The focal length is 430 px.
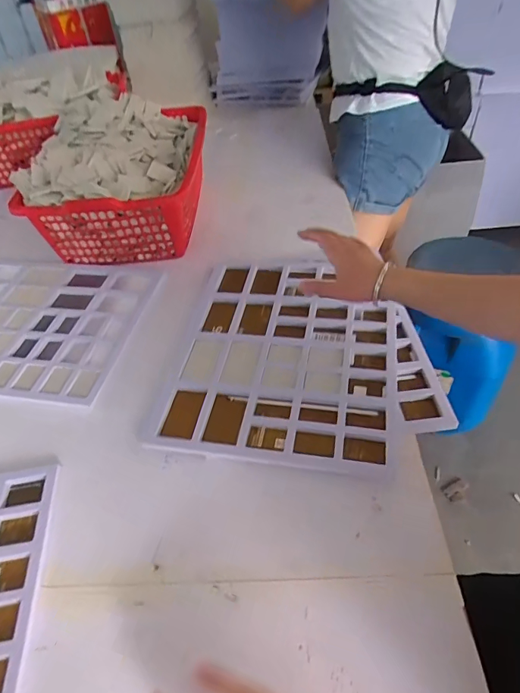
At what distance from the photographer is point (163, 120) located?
102.8 cm

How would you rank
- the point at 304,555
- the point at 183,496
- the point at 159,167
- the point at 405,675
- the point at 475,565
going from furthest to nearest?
the point at 475,565, the point at 159,167, the point at 183,496, the point at 304,555, the point at 405,675

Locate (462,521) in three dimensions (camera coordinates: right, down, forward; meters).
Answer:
(0.548, 0.474, 1.164)

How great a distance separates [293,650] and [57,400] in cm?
48.6

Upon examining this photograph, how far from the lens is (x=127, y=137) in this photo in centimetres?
94.9

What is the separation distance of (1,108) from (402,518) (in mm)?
1310

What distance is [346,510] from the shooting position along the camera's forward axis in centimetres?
52.9

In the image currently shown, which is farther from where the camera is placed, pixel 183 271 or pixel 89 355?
pixel 183 271

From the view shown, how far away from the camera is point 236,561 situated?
50.9cm

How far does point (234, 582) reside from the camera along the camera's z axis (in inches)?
19.38

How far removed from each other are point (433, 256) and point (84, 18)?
150.2 centimetres

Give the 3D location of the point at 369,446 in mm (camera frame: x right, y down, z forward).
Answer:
(146, 133, 572)

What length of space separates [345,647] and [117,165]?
0.88 metres

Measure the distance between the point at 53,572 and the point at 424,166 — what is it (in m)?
1.10

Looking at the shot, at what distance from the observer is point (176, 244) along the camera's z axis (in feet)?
2.92

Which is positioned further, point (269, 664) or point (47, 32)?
point (47, 32)

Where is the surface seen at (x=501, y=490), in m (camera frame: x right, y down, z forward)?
(0.697, 0.417, 1.240)

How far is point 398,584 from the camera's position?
1.548ft

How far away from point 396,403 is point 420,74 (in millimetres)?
750

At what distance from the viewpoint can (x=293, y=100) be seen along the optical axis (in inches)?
56.77

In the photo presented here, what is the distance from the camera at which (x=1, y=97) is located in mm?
1104

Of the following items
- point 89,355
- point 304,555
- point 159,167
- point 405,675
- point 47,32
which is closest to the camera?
point 405,675

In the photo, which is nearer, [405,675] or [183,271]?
[405,675]
